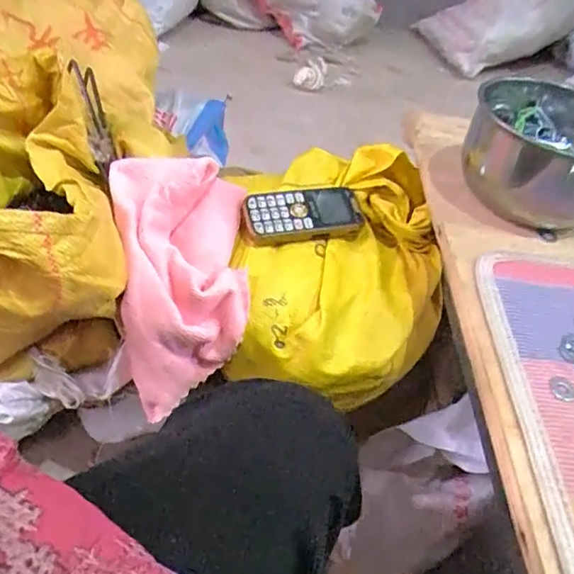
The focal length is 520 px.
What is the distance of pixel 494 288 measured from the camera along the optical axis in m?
0.45

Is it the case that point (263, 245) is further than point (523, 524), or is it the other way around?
point (263, 245)

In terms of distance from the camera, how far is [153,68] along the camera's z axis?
0.63 metres

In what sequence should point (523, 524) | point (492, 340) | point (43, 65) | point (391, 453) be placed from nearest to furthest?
point (523, 524), point (492, 340), point (43, 65), point (391, 453)

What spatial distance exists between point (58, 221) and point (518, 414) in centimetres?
33.2

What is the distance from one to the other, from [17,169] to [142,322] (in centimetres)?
21.5

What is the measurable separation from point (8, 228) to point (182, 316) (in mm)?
196

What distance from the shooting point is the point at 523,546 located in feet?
1.01

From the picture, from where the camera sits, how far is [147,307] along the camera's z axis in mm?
476

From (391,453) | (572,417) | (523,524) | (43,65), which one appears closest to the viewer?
(523,524)

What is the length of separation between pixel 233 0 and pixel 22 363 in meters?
1.60

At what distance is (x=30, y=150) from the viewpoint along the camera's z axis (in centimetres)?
49.0

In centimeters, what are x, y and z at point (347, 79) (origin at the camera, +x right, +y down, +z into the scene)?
(23.0, -78.8, 198.3)

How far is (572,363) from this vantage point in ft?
1.29

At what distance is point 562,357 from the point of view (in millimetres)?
399

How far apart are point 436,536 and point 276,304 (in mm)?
313

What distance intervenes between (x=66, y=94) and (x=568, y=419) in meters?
0.50

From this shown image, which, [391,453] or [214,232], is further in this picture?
[391,453]

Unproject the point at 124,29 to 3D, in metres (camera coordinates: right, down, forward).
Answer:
(-0.211, -0.334, 0.676)

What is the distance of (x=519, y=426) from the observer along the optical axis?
0.35m

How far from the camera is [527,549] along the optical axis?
306 millimetres

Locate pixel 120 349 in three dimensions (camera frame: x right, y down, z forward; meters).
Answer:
(-0.182, 0.068, 0.569)

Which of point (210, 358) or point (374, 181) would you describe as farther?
point (374, 181)
